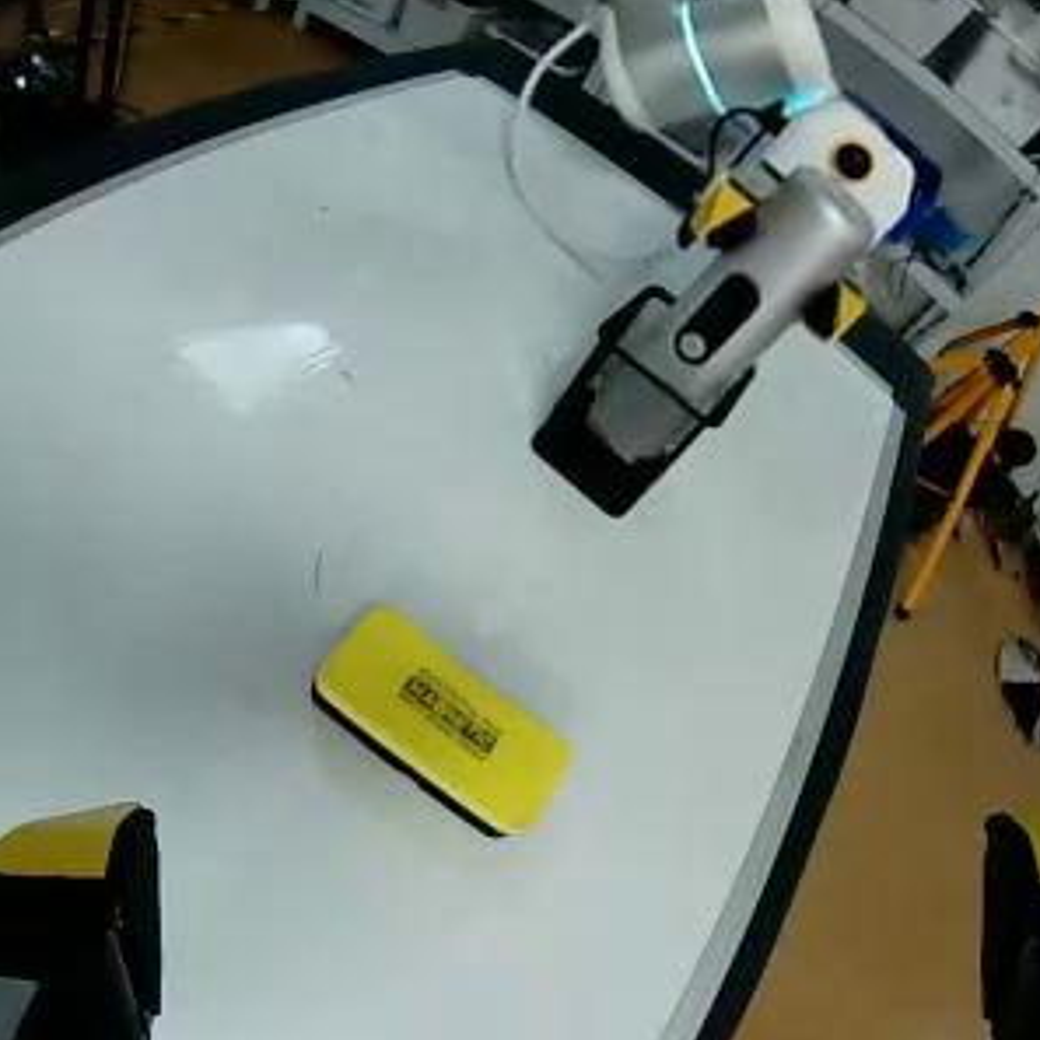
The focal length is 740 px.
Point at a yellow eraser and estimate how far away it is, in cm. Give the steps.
Location: (488, 758)
Edges: (340, 645), (545, 804)
Size in pixels = sqrt((545 - 340)**2 + (804 - 645)**2) = 259 px
True size ~ 10.8 cm
Distance from the camera = focal length * true size / size in pixels = 740 * 10.8 / 259 = 30.9 cm
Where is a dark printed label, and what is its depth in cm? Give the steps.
Location: (425, 695)
Edges: (407, 678), (494, 748)
Size in pixels = sqrt((494 - 407)**2 + (748 - 678)**2) = 112 px
True size ~ 4.7 cm
Distance from the camera = focal length * true size / size in pixels = 740 * 4.7 / 112 = 31.1 cm
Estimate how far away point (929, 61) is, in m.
1.452
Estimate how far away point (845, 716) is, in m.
0.431
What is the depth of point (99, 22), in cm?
153.7
